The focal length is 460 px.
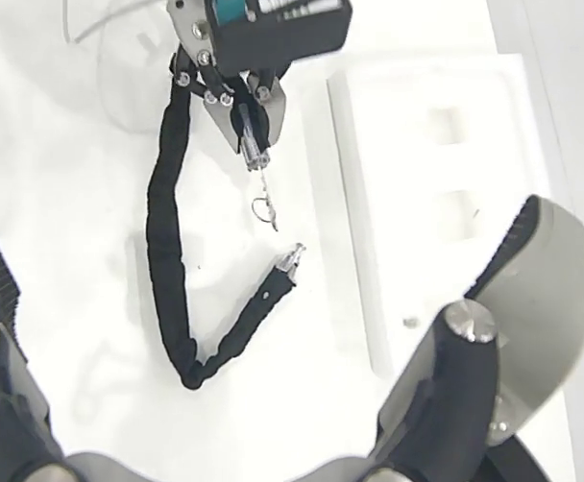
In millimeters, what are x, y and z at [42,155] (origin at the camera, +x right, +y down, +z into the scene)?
(-230, -77, 391)

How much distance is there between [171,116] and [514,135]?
0.34 metres

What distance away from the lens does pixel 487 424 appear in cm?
7.7

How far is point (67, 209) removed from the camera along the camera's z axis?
399mm

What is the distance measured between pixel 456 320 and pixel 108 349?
0.39 meters

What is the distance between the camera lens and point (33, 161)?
0.39 m

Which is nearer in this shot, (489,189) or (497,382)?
(497,382)

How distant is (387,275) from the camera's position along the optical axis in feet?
1.46

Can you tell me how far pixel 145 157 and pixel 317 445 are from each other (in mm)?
320

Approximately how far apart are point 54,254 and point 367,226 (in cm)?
28.9

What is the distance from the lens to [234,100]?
317 millimetres

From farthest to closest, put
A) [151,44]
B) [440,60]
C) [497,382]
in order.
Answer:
1. [440,60]
2. [151,44]
3. [497,382]

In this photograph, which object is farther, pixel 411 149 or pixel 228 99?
pixel 411 149

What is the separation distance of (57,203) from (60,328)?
0.11 meters

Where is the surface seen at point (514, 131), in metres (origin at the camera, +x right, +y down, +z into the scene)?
(0.224, -0.111, 0.477)

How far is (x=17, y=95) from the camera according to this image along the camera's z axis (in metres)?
0.38

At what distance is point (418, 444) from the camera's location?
0.07 metres

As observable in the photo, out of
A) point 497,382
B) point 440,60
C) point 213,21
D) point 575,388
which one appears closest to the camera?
point 497,382

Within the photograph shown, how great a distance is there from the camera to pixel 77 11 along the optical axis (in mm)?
396

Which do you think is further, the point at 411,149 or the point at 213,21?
the point at 411,149

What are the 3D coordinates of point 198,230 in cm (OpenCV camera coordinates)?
(-9.1, -0.9, 43.2)

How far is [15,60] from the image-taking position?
382 millimetres

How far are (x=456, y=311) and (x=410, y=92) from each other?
0.41 metres
